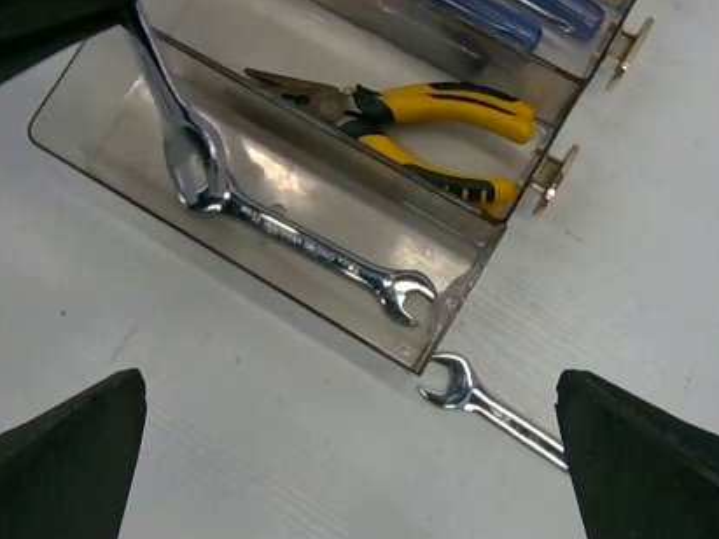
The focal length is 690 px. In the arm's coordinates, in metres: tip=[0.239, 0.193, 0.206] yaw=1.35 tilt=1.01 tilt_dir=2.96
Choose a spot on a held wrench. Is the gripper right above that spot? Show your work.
Held wrench: at (147, 67)
Where the gripper would land: (376, 396)
Offset right in the image ≈ -0.091 m
Offset up in the image ≈ 0.134 m
Image right, in the arm's axes = (cos(yaw), sin(yaw)) = (cos(1.35), sin(1.35)) = (0.219, 0.976)
Image up, in the arm's axes = (-sin(yaw), cos(yaw)) = (-0.976, 0.219)
Move = offset right × image right + offset up × image up = -0.091 × (0.219, 0.976) + 0.134 × (-0.976, 0.219) = (-0.151, -0.059) m
Goal = tip + move = (0.239, 0.193) + (-0.151, -0.059) = (0.088, 0.134) m
Distance to move = √((-0.151)² + (-0.059)²) = 0.162 m
Lined up (within 0.02 m)? 0.162 ≥ 0.02, so no
